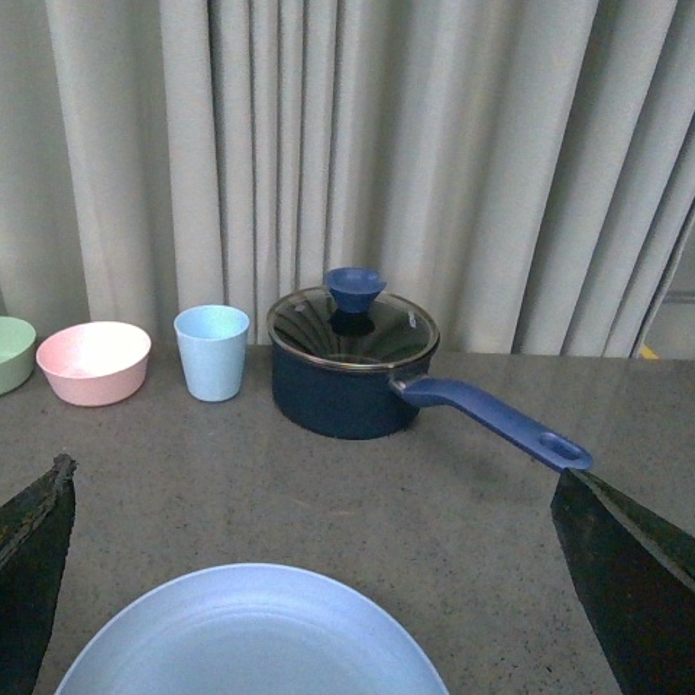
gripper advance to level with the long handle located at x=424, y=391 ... 32 centimeters
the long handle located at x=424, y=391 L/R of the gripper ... right
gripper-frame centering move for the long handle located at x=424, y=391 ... 12 centimeters to the right; 19 centimeters down
